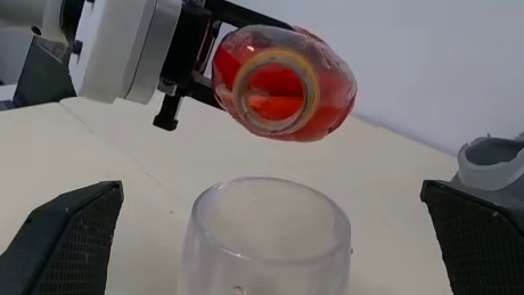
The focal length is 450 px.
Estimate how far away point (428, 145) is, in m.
0.68
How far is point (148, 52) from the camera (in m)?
0.19
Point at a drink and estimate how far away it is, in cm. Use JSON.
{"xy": [283, 90], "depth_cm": 17.6}
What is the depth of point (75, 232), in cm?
7.5
